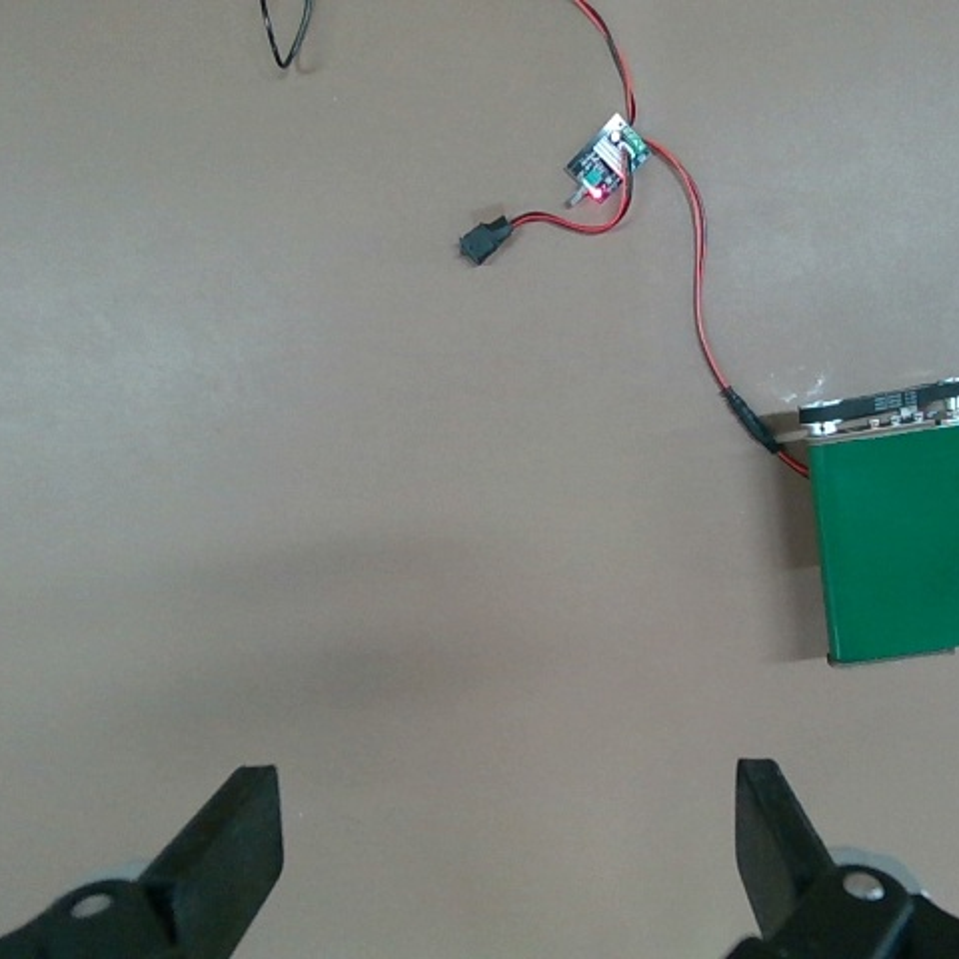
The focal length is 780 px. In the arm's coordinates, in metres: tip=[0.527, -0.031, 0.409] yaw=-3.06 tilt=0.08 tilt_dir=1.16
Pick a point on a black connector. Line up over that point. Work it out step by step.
Black connector: pixel (478, 244)
Going straight down, the gripper lands at: (570, 482)
Offset right in the picture ≈ -0.060 m
Offset up in the picture ≈ 0.170 m
Picture right, in the arm's axes = (cos(yaw), sin(yaw)) = (cos(-3.06), sin(-3.06)) = (-0.997, -0.082)
Picture up, in the arm's axes = (-sin(yaw), cos(yaw)) = (0.082, -0.997)
Move = offset right · picture right + offset up · picture up = -0.060 · (-0.997, -0.082) + 0.170 · (0.082, -0.997) = (0.074, -0.165) m
New position = tip + move = (0.527, -0.031) + (0.074, -0.165) = (0.601, -0.196) m
Length of the move = √(0.074² + (-0.165)²) = 0.181 m
Lined up to begin with (within 0.02 m)? 0.181 ≥ 0.02, so no
